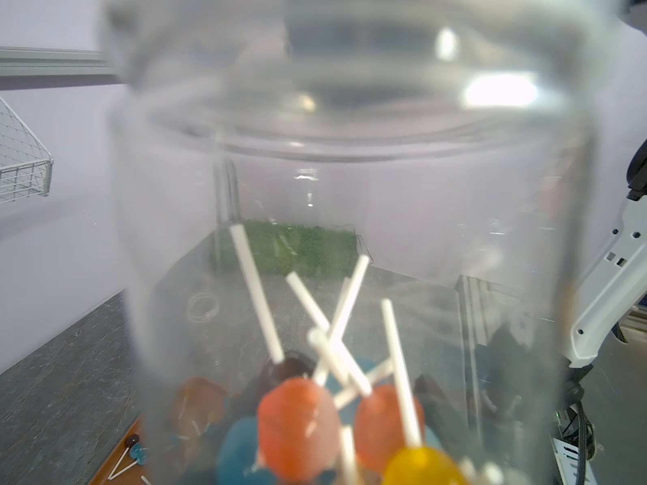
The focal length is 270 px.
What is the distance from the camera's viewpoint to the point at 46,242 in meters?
0.475

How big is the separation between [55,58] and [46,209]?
0.718ft

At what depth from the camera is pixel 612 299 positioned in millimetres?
274

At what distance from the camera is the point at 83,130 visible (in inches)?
19.14

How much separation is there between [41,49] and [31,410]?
1.552ft

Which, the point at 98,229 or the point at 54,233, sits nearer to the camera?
the point at 54,233

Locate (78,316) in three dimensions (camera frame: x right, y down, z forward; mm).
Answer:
(-461, 131, 534)

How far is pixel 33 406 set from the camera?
39.7 cm

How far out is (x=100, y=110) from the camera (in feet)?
1.640

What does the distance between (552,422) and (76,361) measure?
0.730 m

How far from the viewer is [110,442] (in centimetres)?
36.6

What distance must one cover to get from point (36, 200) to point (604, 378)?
1013mm

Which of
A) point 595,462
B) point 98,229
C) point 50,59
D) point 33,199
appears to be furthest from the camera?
point 98,229

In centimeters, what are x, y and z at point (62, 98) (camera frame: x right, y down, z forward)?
(-41.6, -21.6, 44.9)

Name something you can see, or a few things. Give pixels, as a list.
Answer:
- clear jar (342, 189)

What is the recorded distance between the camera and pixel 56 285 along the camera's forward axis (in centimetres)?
49.6

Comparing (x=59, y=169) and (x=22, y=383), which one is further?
(x=59, y=169)

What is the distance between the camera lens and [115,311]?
54.1 centimetres
